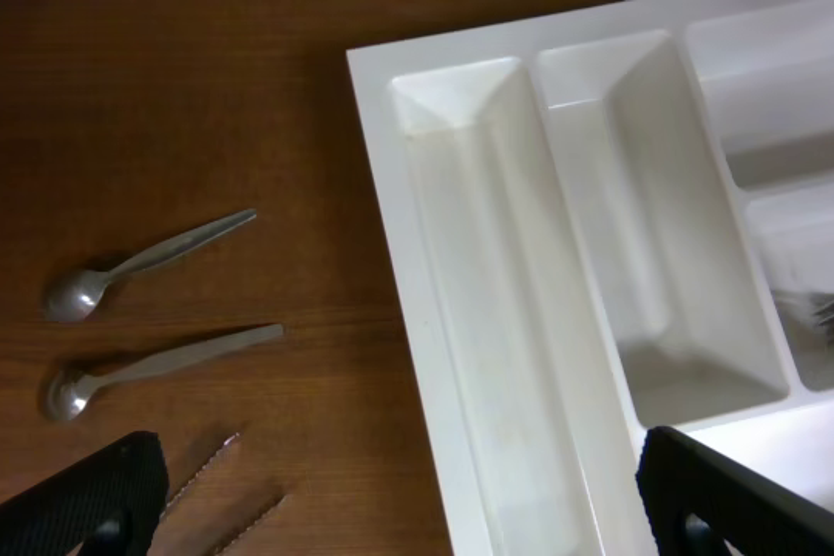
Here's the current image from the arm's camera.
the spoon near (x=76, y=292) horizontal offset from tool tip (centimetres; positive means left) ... 18.2
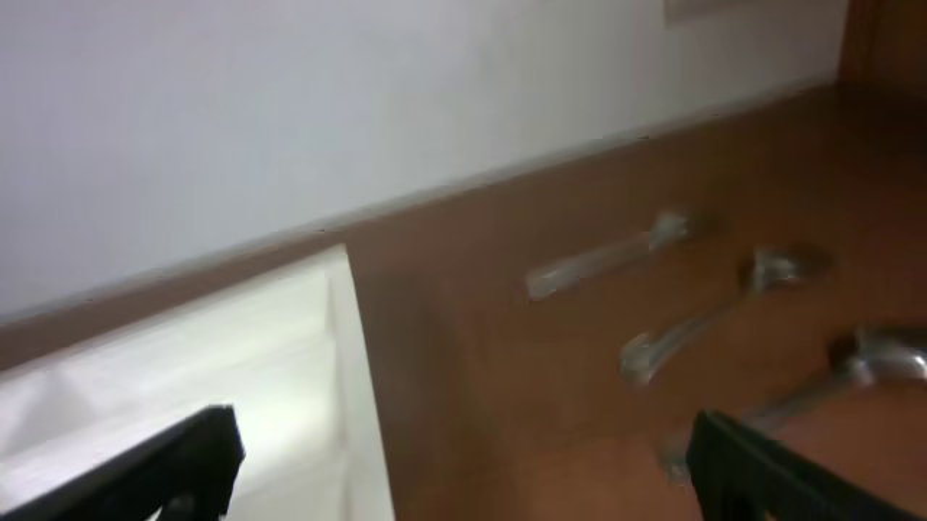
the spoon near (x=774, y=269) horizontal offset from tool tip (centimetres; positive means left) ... -23.4
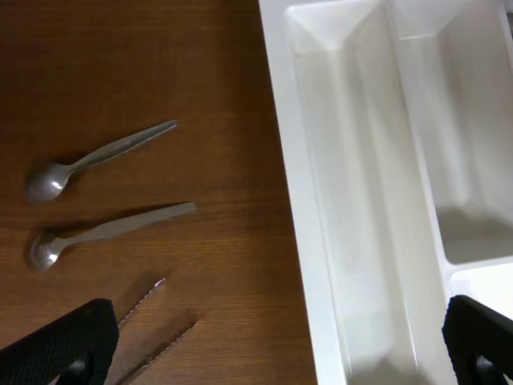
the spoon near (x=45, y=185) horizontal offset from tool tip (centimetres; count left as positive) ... 18.6
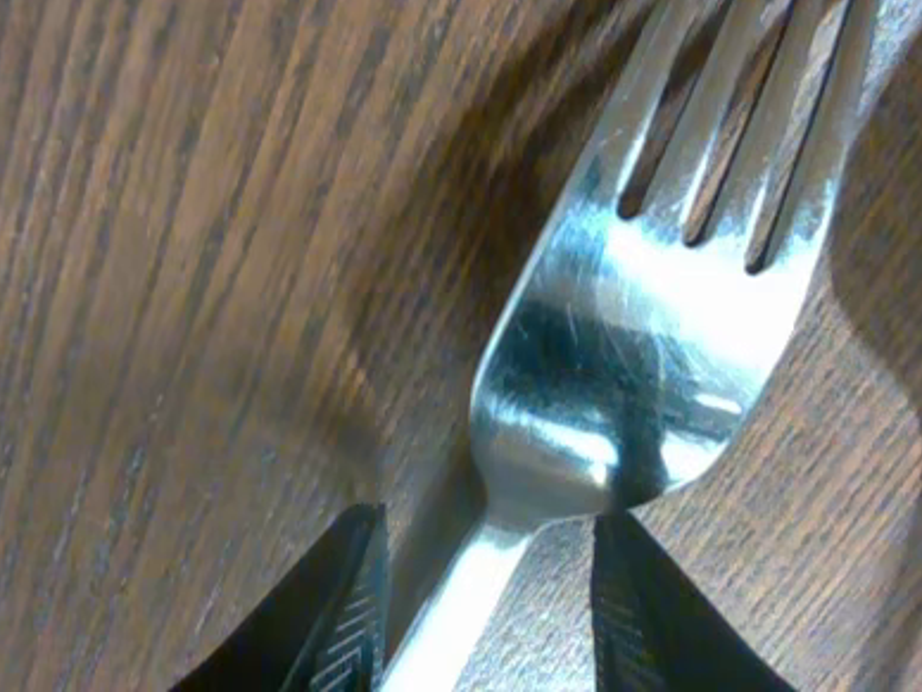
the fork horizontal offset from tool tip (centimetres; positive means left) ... -1.8
